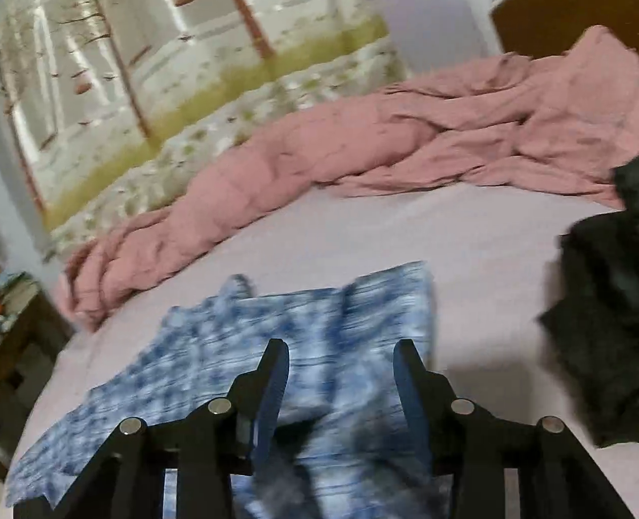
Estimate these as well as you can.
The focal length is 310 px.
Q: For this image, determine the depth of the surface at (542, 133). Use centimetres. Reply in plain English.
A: Looks like 36.2 centimeters.
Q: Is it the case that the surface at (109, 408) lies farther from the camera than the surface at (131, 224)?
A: No.
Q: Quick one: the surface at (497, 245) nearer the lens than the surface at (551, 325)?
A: No.
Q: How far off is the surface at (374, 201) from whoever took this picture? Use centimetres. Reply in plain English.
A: Estimated at 57.0 centimeters.
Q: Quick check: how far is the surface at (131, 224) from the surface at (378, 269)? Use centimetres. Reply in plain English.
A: Around 82.7 centimeters, point to point.
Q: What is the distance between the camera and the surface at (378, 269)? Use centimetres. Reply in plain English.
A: I'd estimate 39.9 centimeters.
